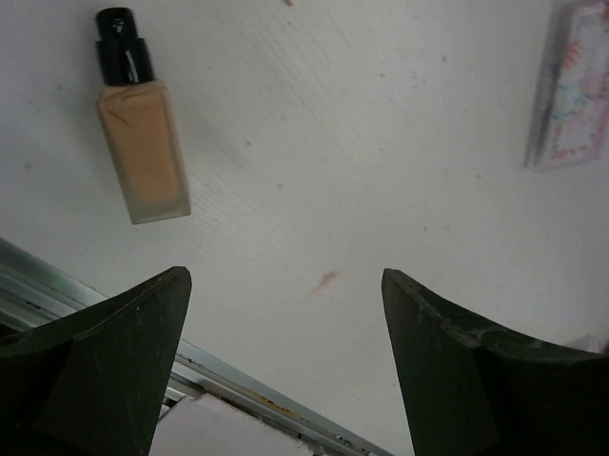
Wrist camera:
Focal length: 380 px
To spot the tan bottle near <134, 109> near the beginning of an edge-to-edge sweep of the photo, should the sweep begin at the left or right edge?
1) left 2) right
1) left
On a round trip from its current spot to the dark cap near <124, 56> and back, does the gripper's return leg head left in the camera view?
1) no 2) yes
1) no
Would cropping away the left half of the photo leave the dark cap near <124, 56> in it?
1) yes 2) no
2) no
